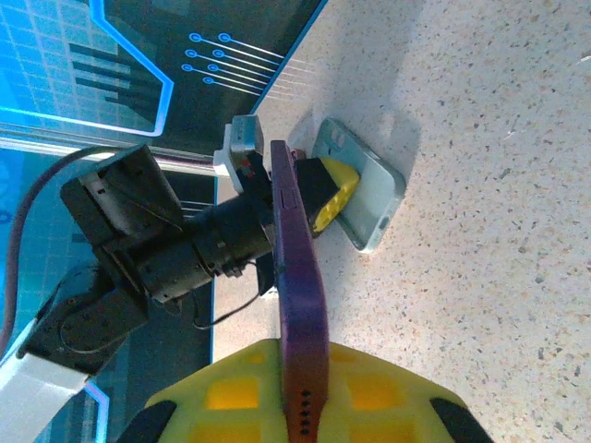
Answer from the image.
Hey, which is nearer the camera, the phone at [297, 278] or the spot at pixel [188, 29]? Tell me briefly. The phone at [297, 278] is closest.
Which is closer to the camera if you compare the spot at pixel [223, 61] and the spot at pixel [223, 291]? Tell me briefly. The spot at pixel [223, 61] is the nearer one.
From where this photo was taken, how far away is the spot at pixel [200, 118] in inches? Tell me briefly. It's 29.4 inches away.
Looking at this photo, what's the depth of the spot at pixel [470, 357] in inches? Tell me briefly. Roughly 8.4 inches from the viewpoint.
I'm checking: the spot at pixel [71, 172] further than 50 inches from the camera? nope
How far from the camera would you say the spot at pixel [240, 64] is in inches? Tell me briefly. Roughly 23.0 inches from the viewpoint.
